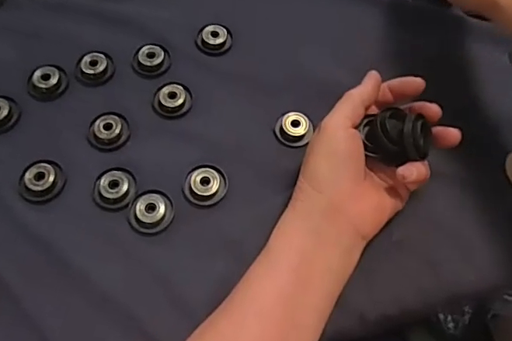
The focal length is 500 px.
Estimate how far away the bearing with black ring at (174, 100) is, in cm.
41.2
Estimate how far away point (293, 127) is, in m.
0.404
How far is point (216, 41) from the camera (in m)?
0.441
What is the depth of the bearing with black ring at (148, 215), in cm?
36.5
